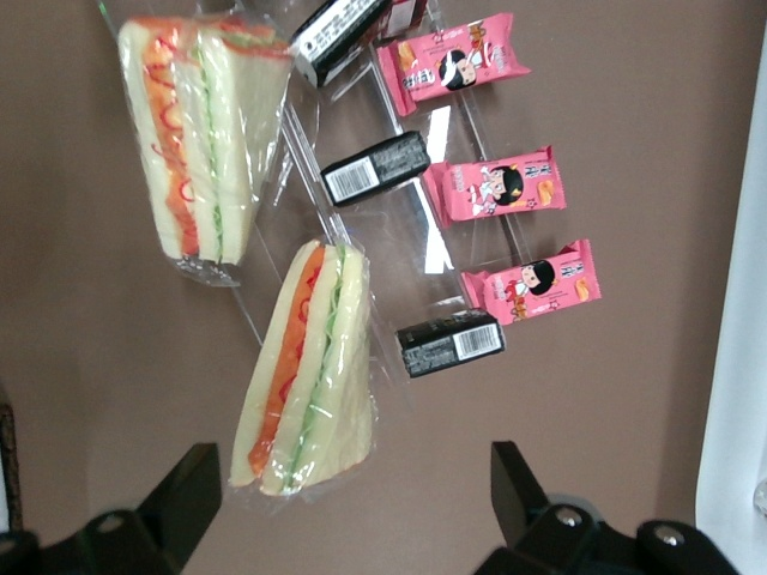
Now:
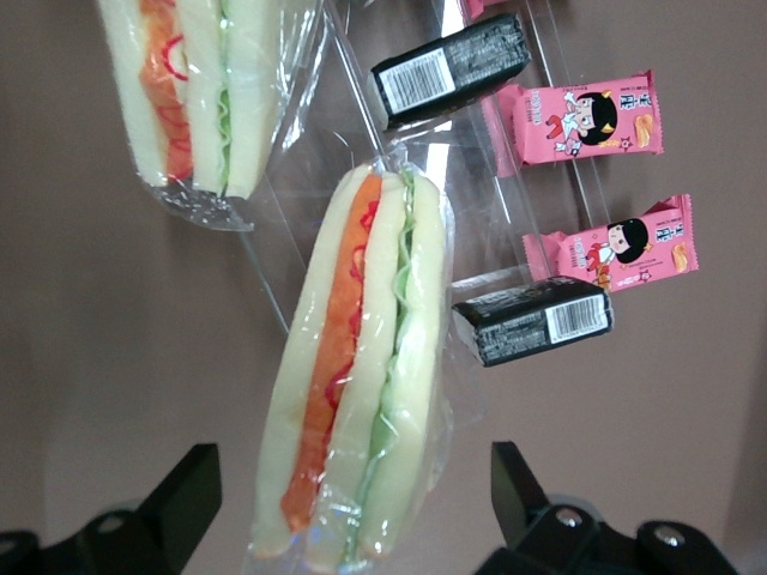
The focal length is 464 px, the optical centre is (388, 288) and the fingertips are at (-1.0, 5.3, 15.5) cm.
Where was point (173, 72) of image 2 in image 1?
[185, 198]
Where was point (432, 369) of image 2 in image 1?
[345, 379]
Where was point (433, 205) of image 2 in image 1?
[357, 269]
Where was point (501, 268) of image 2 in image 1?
[447, 299]
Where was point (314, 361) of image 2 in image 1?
[273, 373]
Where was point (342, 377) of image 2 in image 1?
[289, 383]
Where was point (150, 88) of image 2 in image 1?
[171, 205]
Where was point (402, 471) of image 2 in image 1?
[320, 439]
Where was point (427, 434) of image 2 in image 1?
[340, 419]
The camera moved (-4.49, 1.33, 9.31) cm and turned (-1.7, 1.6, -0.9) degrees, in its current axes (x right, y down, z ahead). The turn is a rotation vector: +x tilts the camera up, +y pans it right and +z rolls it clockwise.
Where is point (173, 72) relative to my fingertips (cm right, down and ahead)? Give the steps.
Same point in image 1: (185, 198)
Lens distortion: small
With the camera's turn undone = (185, 198) rotated by (1.7, -1.6, 0.9) degrees = (170, 179)
Parallax in y = 179 - 72 = 107 px
Pixels from centre = 179 - 288 = -109 px
Depth = (focal length * move down - pixels from centre * move ahead) / parallax = (464 * 1.33 - (-109) * 9.31) / 107 = (617.12 - (-1014.79)) / 107 = 1631.91 / 107 = 15.3 cm
Right of the camera: about -7.2 cm
Down from the camera: about -7.2 cm
Offset = (right, down, depth) - fingertips = (-7.2, -7.2, 15.3) - (-1.0, 5.3, 15.5) = (-6.2, -12.5, -0.2) cm
Between the fingers? no
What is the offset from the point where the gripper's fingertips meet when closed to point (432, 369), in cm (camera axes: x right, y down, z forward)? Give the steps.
Same point in image 1: (345, 379)
Lens distortion: small
With the camera's turn undone = (345, 379) rotated by (1.7, -1.6, 0.9) degrees = (331, 364)
Parallax in x = 331 - 432 = -101 px
Pixels from centre = 331 - 388 = -57 px
Depth = (focal length * move right - pixels from centre * move ahead) / parallax = (464 * (-4.49) - (-57) * 9.31) / (-101) = (-2083.36 - (-530.67)) / (-101) = -1552.69 / (-101) = 15.4 cm
Right of the camera = (x - centre x) * depth / focal length = (432 - 388) * 15.4 / 464 = 1.5 cm
Down from the camera = (y - centre y) * depth / focal length = (369 - 288) * 15.4 / 464 = 2.7 cm
Offset = (right, down, depth) - fingertips = (1.5, 2.7, 15.4) - (-1.0, 5.3, 15.5) = (2.5, -2.6, -0.1) cm
Between the fingers? no
